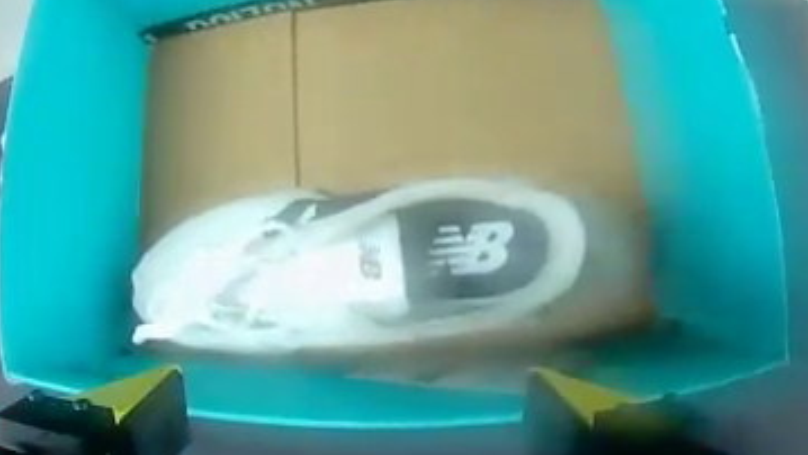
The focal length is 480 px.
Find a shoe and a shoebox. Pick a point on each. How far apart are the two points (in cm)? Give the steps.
Shoe: pixel (437, 260), depth ≈ 23.3 cm
Shoebox: pixel (367, 23), depth ≈ 35.6 cm
Difference in the image plane ≈ 17.2 cm
Depth difference = 35.6 - 23.3 = 12.3 cm
Distance = sqrt(difference in the image plane^2 + depth difference^2) = sqrt(17.2^2 + 12.3^2) = 21.1 cm
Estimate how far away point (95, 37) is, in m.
0.306
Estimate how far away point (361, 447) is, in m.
0.316
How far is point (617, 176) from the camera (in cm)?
30.6
